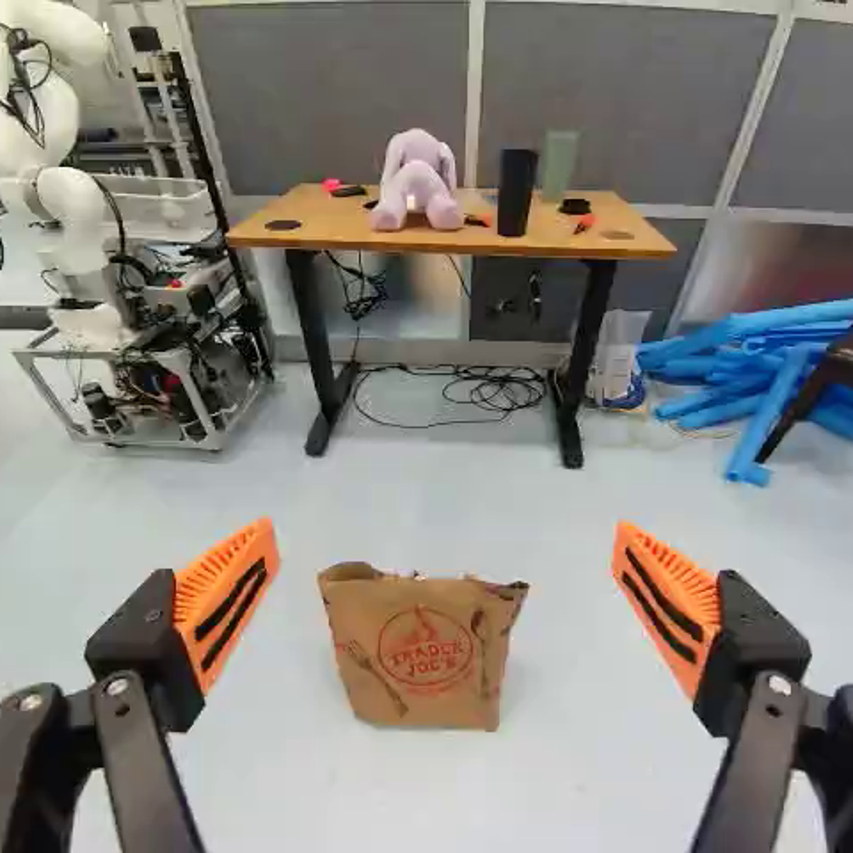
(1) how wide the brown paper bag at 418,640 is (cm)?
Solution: 31.0 centimeters.
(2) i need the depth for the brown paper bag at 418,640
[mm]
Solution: 763 millimeters.
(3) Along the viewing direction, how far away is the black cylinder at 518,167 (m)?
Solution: 0.935 meters.
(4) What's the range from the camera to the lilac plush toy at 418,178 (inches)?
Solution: 37.9 inches.
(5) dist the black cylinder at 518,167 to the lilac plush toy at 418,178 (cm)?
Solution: 22.3 centimeters.
